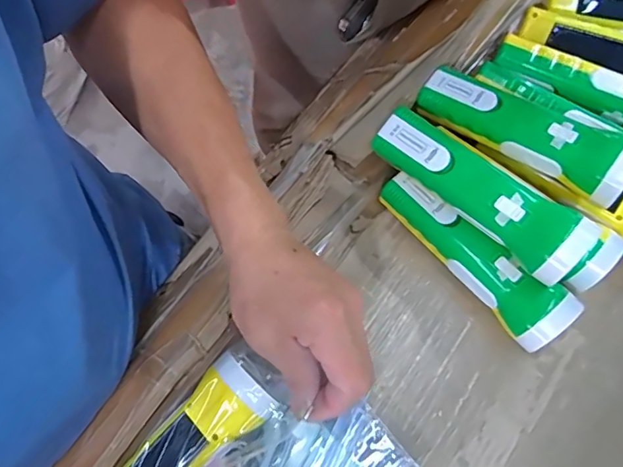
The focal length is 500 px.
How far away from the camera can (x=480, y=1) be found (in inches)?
18.05

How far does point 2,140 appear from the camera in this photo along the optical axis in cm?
21.6

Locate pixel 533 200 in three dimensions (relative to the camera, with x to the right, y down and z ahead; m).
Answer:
(0.154, -0.023, 0.363)

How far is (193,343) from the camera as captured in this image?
368mm

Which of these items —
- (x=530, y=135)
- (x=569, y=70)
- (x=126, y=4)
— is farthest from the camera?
(x=569, y=70)

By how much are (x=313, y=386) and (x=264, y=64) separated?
0.50m

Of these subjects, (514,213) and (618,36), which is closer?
(514,213)

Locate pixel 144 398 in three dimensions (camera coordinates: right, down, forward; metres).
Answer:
(-0.120, 0.119, 0.351)

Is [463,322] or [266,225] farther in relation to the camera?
[463,322]

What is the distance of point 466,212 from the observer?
0.38 metres

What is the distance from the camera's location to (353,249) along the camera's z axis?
1.403ft

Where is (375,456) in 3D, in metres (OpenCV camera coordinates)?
(0.045, 0.157, 0.356)

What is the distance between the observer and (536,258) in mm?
363

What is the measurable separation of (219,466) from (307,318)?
0.430 feet

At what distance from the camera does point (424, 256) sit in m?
0.43

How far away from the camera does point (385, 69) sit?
1.481 feet

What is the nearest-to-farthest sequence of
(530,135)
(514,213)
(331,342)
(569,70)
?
(331,342)
(514,213)
(530,135)
(569,70)

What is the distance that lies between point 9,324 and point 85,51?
0.662 feet

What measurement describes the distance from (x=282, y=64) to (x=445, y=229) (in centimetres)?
34.4

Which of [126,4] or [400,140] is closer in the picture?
[126,4]

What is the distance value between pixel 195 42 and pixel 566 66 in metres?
0.32

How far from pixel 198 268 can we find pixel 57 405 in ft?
0.50

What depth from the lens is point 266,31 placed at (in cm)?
58.6
